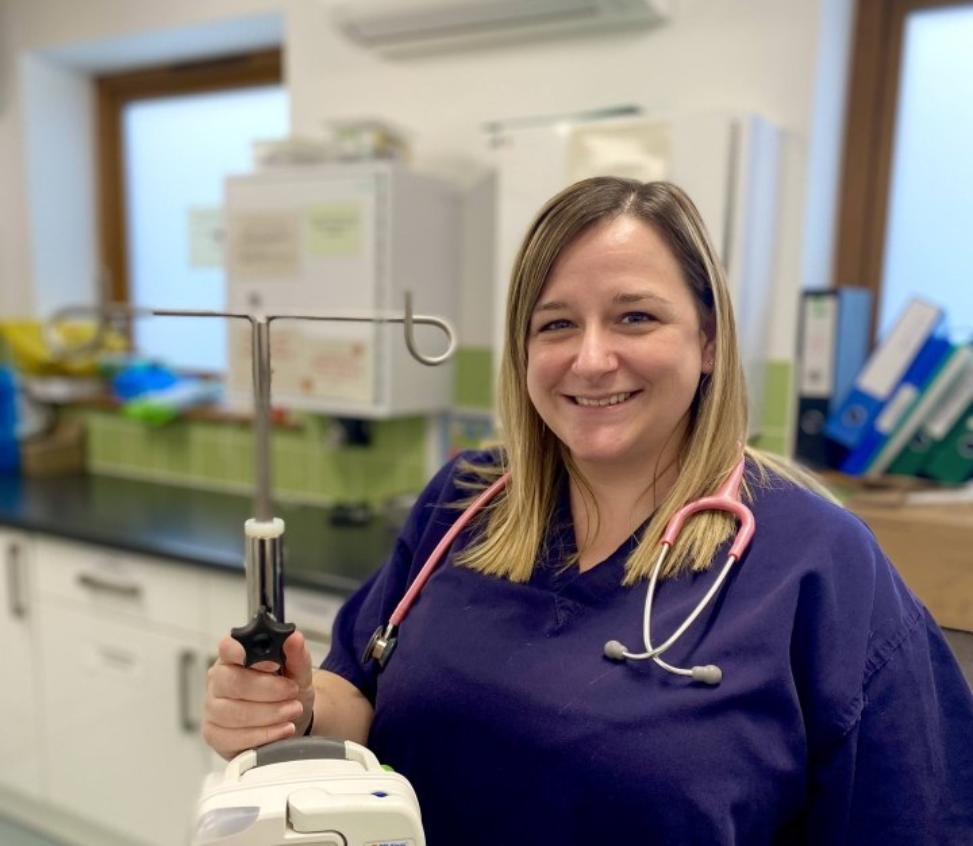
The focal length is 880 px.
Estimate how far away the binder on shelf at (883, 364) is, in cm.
176.4
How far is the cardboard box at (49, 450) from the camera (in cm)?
292.0
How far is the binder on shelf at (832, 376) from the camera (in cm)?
186.5
